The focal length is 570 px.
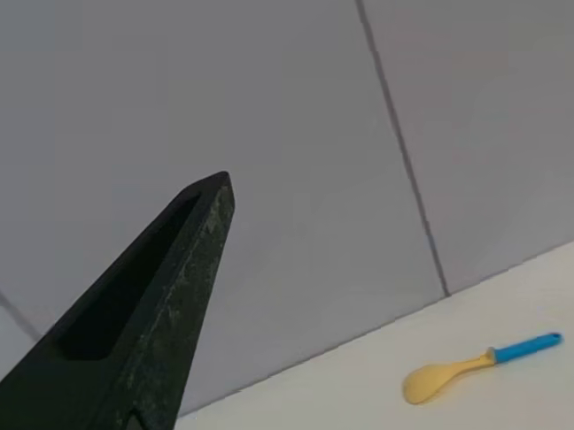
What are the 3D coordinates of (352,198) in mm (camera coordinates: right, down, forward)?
(69, -17, 583)

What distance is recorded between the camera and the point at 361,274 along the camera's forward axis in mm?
639

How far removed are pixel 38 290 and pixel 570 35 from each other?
0.564 m

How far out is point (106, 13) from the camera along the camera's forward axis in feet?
1.505

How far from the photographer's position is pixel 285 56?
1.624ft

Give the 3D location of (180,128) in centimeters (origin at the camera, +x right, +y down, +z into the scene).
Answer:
(-8.9, -7.5, 51.6)

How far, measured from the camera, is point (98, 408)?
7.3cm

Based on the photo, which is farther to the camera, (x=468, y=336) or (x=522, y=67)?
(x=468, y=336)

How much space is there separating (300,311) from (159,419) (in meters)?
0.570

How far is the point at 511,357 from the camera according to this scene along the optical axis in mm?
570

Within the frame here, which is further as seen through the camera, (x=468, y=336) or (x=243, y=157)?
(x=468, y=336)

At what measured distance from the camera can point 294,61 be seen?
499mm

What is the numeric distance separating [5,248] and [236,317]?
0.225m

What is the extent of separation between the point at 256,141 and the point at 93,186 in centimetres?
14.4

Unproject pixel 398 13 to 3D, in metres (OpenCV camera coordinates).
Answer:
(0.097, -0.177, 0.488)

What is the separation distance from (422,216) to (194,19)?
30.4 cm

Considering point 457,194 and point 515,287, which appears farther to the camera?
point 515,287

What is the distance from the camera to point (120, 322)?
91mm

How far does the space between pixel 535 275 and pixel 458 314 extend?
106 millimetres

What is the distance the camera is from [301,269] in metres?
0.621

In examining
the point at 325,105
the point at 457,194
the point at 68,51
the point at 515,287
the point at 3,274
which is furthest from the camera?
the point at 515,287

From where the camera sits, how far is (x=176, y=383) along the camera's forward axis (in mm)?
95

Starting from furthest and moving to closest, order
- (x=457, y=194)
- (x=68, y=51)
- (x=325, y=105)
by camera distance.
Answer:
(x=457, y=194) → (x=325, y=105) → (x=68, y=51)
